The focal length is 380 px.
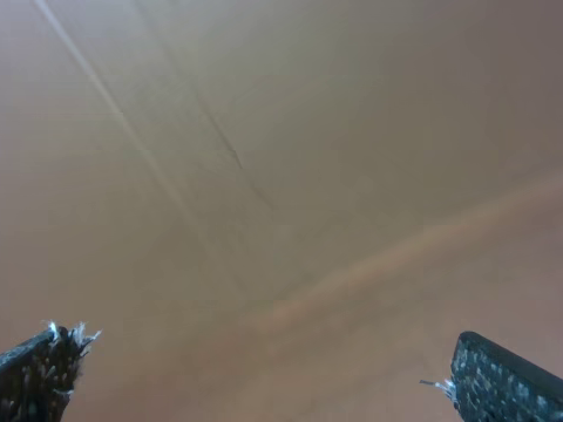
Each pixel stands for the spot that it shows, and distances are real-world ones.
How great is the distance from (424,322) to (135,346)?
610 millimetres

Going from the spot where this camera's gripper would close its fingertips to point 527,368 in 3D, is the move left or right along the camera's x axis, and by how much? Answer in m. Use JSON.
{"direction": "right", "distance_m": 0.051}

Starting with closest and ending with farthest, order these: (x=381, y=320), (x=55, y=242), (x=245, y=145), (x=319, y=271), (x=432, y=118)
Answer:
1. (x=381, y=320)
2. (x=432, y=118)
3. (x=245, y=145)
4. (x=319, y=271)
5. (x=55, y=242)

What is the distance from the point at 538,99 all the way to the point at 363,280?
0.35 meters

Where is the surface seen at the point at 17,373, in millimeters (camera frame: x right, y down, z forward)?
(-50, 31, 70)

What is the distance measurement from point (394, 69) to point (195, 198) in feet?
1.25

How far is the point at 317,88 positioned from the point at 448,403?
1.436 ft

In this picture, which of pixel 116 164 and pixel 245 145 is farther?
pixel 116 164

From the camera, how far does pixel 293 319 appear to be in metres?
0.62

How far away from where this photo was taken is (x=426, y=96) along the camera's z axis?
1.811 ft

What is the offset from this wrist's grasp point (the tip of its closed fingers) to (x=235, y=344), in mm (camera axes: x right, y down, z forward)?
(-77, 195, 559)

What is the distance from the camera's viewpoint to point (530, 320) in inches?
14.10

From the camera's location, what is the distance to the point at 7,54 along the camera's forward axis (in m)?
0.64

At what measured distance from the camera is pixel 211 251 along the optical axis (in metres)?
0.69

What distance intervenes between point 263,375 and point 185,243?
28.3 cm

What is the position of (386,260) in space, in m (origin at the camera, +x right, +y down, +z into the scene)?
(0.167, 0.080, 0.613)

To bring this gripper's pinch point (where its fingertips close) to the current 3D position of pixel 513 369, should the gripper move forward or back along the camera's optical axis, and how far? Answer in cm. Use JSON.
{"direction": "back", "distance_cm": 1.9}

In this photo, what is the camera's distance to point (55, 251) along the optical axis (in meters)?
0.75

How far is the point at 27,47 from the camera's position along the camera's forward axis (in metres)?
0.63

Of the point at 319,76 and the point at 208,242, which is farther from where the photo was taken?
the point at 208,242

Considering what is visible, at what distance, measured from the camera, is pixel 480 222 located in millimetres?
553

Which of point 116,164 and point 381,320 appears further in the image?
point 116,164

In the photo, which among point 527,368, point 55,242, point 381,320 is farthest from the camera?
point 55,242

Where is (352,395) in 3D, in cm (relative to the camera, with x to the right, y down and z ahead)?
(7.4, 19.4, 40.1)

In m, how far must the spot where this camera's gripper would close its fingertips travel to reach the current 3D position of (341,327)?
0.45

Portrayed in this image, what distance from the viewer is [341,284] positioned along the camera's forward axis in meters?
0.63

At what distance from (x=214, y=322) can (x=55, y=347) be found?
2.247ft
